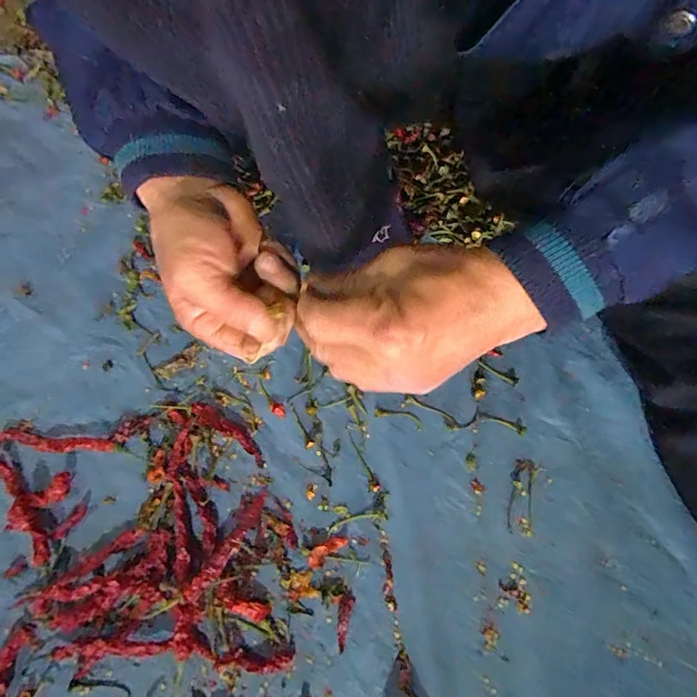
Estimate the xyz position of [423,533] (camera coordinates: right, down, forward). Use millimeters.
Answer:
(66, 161, 380)

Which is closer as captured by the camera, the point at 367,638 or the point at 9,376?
the point at 367,638

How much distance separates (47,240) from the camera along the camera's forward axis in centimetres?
47.5

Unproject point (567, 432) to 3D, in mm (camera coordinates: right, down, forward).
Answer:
(203, 78, 403)

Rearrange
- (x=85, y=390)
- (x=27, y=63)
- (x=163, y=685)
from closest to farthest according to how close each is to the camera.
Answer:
1. (x=163, y=685)
2. (x=85, y=390)
3. (x=27, y=63)

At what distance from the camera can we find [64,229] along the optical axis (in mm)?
479

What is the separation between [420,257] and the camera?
25.1 cm

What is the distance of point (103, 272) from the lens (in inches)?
18.10

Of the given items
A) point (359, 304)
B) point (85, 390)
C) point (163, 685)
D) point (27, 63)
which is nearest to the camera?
point (359, 304)

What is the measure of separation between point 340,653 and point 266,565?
0.092 metres

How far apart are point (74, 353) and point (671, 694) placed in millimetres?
604

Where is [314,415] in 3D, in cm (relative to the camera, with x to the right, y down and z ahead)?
(-3.2, 6.3, 40.8)

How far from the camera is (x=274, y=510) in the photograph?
1.262 ft

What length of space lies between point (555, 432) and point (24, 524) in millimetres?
472

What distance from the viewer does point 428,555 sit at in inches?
14.77

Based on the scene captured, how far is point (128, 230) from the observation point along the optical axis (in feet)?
1.541

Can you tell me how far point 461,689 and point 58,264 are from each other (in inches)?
21.83

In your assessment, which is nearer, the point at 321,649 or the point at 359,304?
the point at 359,304

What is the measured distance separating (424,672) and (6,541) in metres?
0.375

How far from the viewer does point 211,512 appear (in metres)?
0.382

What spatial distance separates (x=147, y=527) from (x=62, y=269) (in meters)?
0.286

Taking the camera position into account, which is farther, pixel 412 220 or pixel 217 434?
pixel 412 220

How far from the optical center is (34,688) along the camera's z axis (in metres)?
0.348
